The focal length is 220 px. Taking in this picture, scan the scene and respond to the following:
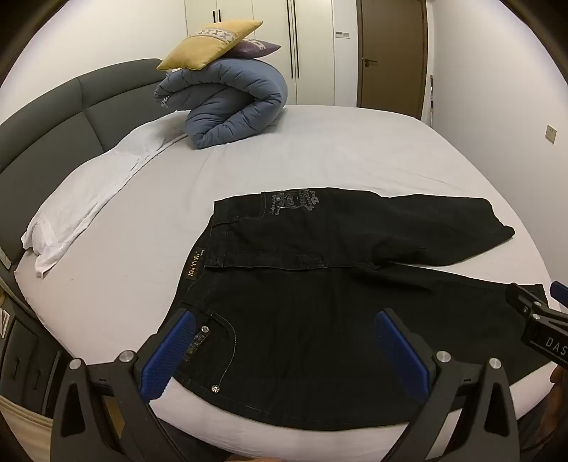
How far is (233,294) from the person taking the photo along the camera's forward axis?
320 mm

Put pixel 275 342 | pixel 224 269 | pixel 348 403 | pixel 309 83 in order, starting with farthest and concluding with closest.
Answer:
1. pixel 309 83
2. pixel 224 269
3. pixel 275 342
4. pixel 348 403

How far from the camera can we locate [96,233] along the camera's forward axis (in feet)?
1.696

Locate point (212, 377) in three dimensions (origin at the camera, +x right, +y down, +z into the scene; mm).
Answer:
(-92, 169, 233)

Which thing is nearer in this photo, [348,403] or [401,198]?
[348,403]

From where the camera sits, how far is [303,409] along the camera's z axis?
19.9 cm

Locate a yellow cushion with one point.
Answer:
[209, 44]

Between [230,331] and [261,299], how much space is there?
0.219ft

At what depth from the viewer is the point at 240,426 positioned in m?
0.195

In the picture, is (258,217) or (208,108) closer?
(258,217)

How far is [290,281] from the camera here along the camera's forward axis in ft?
1.097

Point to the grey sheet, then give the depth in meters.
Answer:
[319,152], 0.669 meters

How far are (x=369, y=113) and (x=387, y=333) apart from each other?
1.385 metres

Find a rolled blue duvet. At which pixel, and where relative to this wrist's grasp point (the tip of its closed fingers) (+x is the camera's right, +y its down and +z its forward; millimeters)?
[231, 103], offset (-231, -649, 669)

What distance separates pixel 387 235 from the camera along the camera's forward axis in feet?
1.252

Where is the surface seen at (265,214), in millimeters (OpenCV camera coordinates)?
(-38, -60, 445)

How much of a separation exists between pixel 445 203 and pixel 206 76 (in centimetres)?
97.1

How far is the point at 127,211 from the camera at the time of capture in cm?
56.9

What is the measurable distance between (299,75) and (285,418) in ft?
7.408

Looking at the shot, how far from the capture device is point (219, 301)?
311mm
